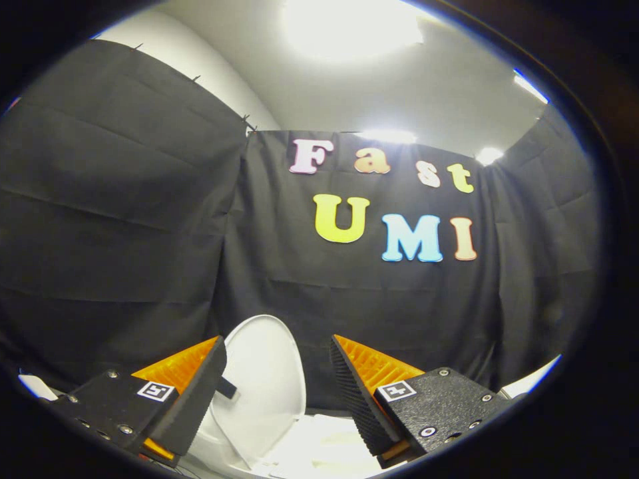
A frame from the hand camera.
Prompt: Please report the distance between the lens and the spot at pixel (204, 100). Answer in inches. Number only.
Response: 35.2

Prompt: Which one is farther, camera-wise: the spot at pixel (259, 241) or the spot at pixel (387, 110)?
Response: spot at pixel (387, 110)

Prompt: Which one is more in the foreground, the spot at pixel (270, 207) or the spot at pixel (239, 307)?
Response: spot at pixel (239, 307)

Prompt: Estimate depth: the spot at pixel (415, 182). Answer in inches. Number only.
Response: 52.3

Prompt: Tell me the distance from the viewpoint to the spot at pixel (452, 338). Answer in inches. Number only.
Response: 38.9

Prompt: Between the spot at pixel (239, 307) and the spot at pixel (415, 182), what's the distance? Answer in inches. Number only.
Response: 54.4

